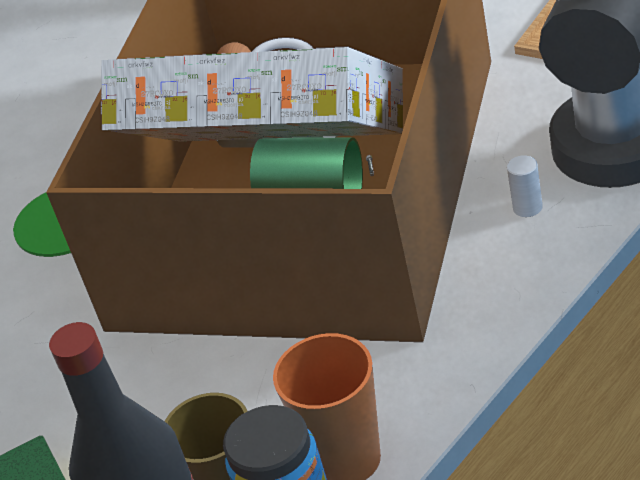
Between the mug at x=307, y=163 and pixel x=366, y=399, the one that lies farther from the camera is the mug at x=307, y=163.
Between the box at x=253, y=95 and pixel x=258, y=462, the one that lies farther from the camera is the box at x=253, y=95.
Measured from the camera, the cylinder at x=524, y=186 is 1.4 metres away.
Looking at pixel x=99, y=456 and pixel x=382, y=240, what sits nearer the lens is pixel x=99, y=456.
Pixel x=428, y=271 is at a depth of 1.3 metres.
The image puts pixel x=145, y=390 at a depth of 1.3 metres.
From the viewpoint of this photo, the cup at x=327, y=382 is 1.2 metres away.
Measured from the camera, pixel x=297, y=336 is 1.3 metres away.
